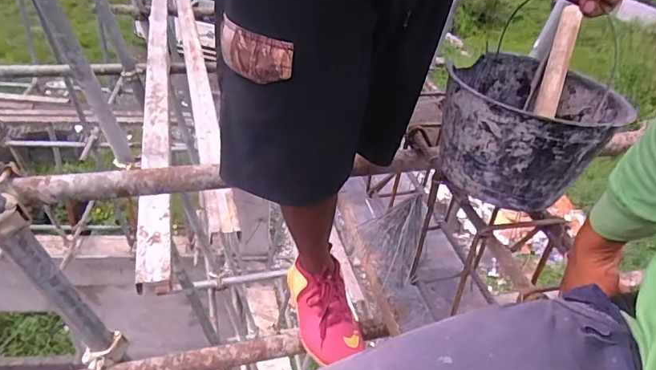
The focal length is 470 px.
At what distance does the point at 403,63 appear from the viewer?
0.638 meters

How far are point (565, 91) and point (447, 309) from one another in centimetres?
50.9

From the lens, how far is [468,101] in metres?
0.629

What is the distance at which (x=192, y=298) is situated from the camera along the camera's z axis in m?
1.686

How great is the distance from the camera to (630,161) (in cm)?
47.8

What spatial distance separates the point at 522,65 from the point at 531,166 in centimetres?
22.4

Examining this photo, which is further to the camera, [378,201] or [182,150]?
[182,150]

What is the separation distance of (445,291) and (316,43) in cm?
66.1

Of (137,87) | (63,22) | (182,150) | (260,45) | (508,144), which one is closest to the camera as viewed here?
(260,45)

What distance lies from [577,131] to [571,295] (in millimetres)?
240

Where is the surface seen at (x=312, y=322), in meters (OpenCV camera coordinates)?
(-0.030, 0.259, 0.891)

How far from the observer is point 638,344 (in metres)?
0.413

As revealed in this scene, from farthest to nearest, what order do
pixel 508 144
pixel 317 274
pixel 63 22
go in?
pixel 63 22 → pixel 317 274 → pixel 508 144

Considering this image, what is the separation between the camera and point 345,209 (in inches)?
48.61

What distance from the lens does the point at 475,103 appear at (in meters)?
0.619

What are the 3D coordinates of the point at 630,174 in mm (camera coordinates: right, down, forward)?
(303, -11, 475)

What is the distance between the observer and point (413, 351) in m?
0.426

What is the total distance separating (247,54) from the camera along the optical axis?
1.836ft

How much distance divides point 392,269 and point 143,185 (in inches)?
23.18

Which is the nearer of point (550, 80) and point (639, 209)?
point (639, 209)

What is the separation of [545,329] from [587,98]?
18.09 inches

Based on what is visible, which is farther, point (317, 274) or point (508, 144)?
point (317, 274)

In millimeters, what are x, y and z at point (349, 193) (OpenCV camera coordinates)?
(57, 22, 1268)
